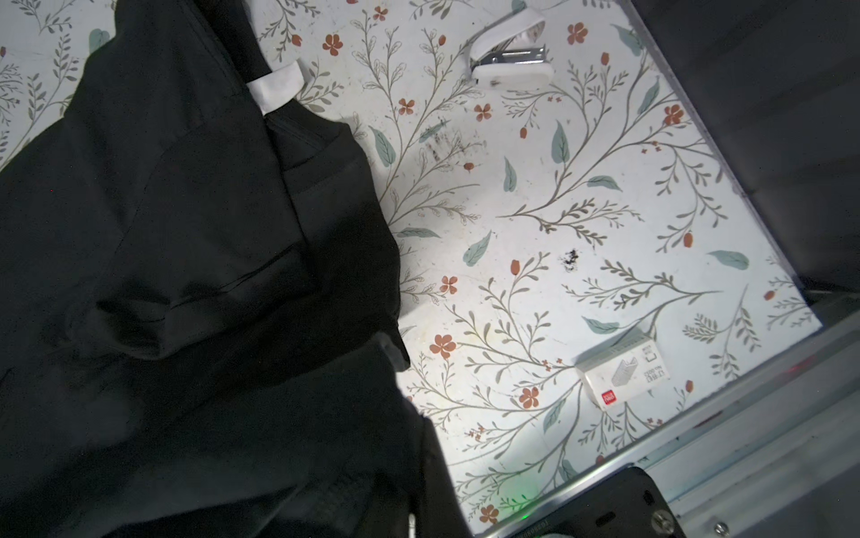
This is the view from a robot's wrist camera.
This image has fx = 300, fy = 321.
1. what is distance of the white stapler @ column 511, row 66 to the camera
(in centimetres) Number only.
21.7
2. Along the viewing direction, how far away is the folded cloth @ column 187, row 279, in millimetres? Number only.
241
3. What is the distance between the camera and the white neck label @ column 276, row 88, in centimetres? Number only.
24.6
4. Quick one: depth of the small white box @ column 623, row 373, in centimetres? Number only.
22.1
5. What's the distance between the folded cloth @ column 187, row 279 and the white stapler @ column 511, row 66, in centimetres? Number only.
29.2
